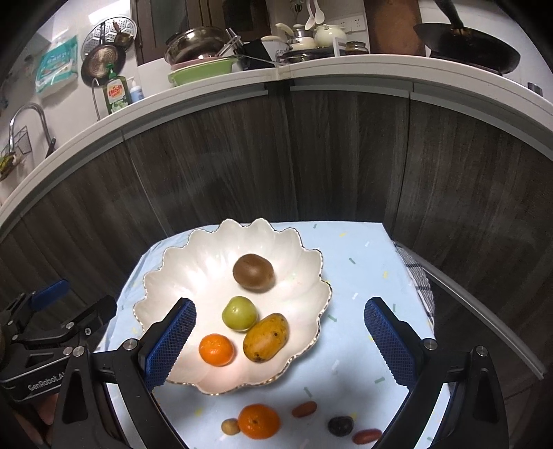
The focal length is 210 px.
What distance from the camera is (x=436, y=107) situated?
213 millimetres

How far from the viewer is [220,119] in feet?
1.537

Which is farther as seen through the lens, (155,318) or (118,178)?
(118,178)

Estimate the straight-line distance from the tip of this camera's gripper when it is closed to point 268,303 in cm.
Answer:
19.5

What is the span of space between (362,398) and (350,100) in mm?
502

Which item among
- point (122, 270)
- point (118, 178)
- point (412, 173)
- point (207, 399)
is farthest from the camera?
point (122, 270)

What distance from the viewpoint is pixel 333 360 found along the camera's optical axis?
234 mm

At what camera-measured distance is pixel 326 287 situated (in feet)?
0.820

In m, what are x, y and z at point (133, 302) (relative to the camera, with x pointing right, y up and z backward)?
(-0.282, -0.125, -0.331)

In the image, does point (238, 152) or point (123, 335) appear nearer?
point (123, 335)

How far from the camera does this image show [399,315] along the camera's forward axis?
0.258m

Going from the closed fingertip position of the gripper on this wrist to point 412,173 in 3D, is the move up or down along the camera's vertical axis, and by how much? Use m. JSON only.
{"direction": "up", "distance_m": 0.154}

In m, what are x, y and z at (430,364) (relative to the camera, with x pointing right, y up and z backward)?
(0.054, -0.045, -0.051)

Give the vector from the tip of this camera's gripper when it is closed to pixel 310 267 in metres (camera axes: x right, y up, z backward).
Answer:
(0.044, -0.005, -0.169)

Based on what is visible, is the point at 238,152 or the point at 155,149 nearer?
the point at 155,149

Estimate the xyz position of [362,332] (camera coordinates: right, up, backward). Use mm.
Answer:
(113, -128, -255)

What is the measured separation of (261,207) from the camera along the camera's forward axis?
68.6 cm

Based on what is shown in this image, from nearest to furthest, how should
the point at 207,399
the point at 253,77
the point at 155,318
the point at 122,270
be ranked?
1. the point at 207,399
2. the point at 155,318
3. the point at 253,77
4. the point at 122,270

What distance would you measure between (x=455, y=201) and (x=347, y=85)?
0.991 ft

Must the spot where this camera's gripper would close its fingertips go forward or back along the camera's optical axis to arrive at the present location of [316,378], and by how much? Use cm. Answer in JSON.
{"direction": "forward", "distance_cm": 9.0}

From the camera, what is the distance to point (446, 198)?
27.7 centimetres

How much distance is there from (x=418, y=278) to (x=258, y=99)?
0.563 m

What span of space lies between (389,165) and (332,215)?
26.2 centimetres

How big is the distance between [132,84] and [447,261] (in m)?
1.198

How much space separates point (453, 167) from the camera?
0.240 meters

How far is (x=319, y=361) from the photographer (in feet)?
0.778

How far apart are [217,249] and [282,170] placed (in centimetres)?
38.8
